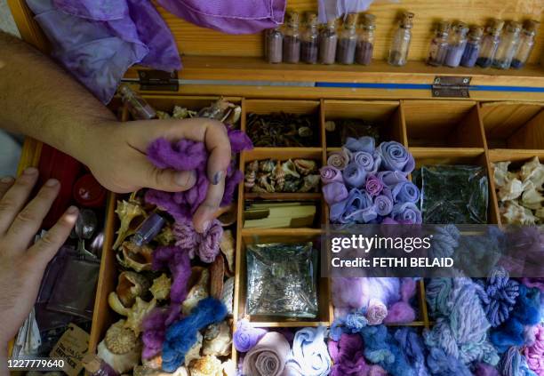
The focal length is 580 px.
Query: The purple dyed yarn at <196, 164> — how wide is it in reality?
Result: 8.8 centimetres
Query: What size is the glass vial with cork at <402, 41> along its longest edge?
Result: 5.0 centimetres
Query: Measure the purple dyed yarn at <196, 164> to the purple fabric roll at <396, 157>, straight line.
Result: 19.0 centimetres
